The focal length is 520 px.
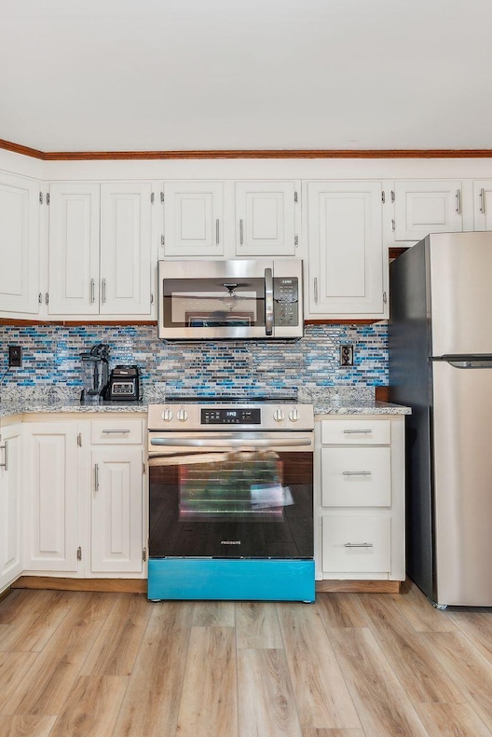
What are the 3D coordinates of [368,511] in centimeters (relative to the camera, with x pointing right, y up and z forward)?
(62, -72, 268)

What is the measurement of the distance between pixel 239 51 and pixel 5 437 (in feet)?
6.45

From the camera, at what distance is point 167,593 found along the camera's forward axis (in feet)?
8.40

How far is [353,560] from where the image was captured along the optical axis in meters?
2.68

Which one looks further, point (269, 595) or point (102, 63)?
point (269, 595)

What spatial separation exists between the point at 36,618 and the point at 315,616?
1278 mm

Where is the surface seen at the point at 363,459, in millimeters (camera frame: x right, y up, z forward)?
(597, -462, 2687)

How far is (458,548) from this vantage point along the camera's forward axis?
249 cm

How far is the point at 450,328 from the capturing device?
8.10 ft

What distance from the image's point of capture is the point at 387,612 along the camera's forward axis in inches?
98.7

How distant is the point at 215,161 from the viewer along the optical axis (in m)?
2.96

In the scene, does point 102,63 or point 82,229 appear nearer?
point 102,63

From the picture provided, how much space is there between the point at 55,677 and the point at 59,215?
7.50 ft

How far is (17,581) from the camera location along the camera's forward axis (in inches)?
106

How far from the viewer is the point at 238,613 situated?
2.47 metres

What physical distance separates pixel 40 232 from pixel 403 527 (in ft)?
8.29

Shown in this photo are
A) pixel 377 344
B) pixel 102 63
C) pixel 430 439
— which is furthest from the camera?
pixel 377 344

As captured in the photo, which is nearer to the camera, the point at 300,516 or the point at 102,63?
the point at 102,63

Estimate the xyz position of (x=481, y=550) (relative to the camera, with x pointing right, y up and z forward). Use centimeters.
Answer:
(109, -84, 249)

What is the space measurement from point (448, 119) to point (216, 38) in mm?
1310

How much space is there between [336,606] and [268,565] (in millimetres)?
379

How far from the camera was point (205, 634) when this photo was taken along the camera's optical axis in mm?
2278

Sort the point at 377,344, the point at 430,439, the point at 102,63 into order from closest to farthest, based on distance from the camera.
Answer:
the point at 102,63 < the point at 430,439 < the point at 377,344
